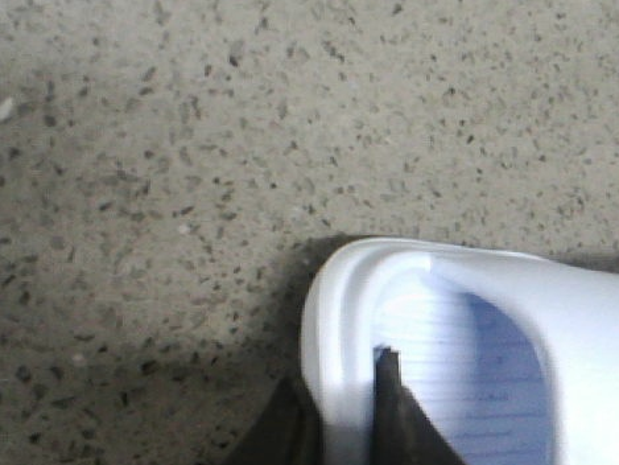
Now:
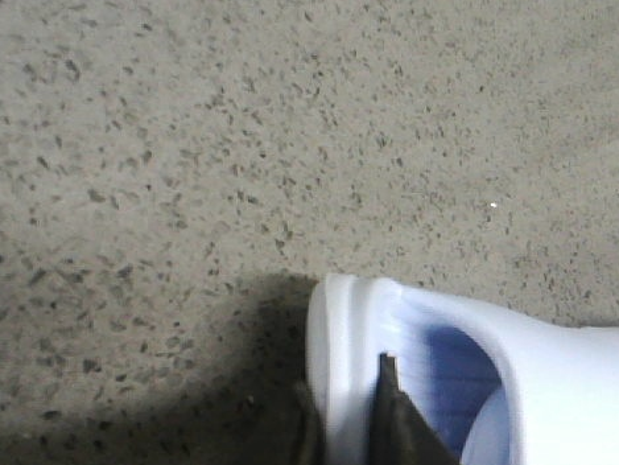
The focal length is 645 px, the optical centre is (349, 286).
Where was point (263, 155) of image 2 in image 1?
out of view
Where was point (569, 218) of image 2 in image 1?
out of view
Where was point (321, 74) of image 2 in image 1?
out of view
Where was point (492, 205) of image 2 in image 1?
out of view
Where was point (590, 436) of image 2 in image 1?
out of view
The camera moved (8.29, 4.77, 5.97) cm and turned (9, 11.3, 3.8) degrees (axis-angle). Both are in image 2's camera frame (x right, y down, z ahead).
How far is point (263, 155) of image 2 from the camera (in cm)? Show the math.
In image 1: out of view, so can't triangulate
Estimated depth ≈ 16.1 cm
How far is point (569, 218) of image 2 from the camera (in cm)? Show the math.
In image 1: out of view, so can't triangulate
Estimated depth ≈ 26.3 cm
